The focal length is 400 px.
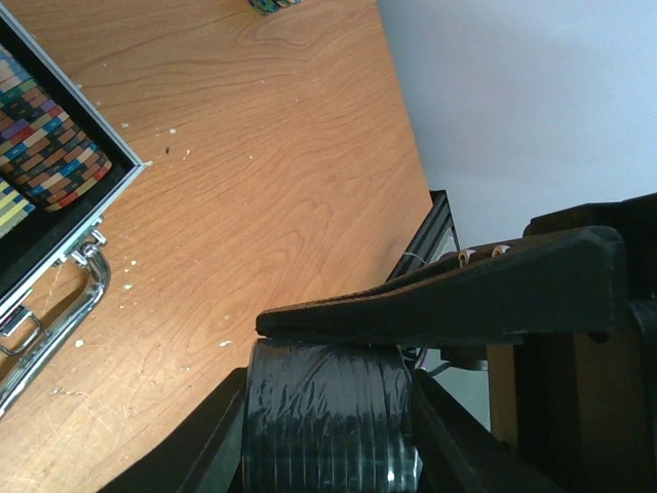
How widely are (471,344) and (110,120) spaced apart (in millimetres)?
253

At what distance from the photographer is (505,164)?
664 mm

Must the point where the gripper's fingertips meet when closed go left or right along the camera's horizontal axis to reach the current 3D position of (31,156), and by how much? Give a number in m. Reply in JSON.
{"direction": "left", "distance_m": 0.133}

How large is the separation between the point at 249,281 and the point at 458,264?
0.238m

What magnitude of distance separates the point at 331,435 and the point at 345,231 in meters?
0.388

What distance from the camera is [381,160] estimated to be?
0.542 meters

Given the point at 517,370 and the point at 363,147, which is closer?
the point at 517,370

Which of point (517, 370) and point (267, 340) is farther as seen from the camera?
point (517, 370)

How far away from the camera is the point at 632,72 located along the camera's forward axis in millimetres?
525

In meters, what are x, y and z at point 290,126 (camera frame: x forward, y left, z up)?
(0.390, 0.034, 0.117)

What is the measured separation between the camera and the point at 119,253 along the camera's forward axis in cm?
24.7

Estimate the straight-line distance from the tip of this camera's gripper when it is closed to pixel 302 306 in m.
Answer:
0.022

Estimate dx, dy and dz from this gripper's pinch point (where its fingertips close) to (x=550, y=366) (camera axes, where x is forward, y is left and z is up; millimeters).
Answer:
(17, -62, 2)

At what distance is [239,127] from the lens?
0.336 meters

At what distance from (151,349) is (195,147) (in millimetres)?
147

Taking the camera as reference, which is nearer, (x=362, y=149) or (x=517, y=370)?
(x=517, y=370)

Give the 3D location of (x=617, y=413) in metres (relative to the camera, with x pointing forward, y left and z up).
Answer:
(0.080, -0.059, -0.033)

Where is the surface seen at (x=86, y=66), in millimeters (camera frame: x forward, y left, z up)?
(238, 143, 109)

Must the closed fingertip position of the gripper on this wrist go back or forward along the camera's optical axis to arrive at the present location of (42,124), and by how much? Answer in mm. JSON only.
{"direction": "forward", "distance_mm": 83}

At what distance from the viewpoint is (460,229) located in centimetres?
76.7

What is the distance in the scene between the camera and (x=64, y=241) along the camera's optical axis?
0.190 meters

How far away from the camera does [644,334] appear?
73mm

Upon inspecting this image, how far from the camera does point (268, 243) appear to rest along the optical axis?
1.163 feet

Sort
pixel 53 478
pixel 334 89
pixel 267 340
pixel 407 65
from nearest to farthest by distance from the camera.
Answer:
pixel 267 340 < pixel 53 478 < pixel 334 89 < pixel 407 65

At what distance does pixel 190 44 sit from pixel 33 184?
0.570 feet

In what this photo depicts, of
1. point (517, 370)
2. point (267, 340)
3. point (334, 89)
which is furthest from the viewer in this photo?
point (334, 89)
